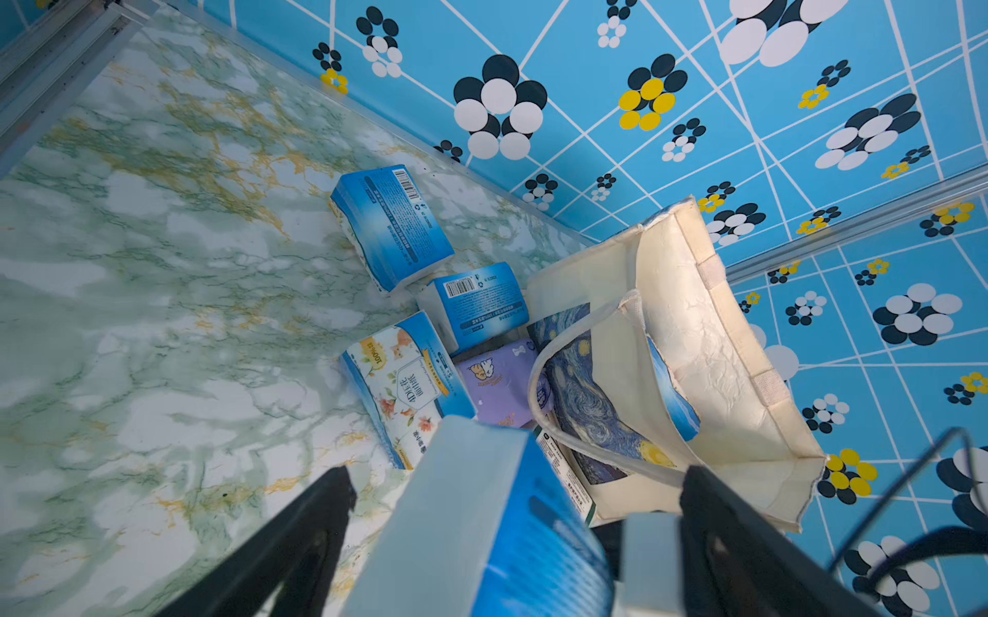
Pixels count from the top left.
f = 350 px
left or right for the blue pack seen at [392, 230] left
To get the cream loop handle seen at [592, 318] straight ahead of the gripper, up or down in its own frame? down
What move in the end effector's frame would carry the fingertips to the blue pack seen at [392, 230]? 0.141 m left, 0.039 m down and 0.339 m forward
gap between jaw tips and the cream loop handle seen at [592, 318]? 0.293 m
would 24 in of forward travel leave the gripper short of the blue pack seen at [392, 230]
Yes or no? no
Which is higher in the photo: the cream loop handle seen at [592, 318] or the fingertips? the cream loop handle seen at [592, 318]
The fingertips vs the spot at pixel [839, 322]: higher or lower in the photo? lower
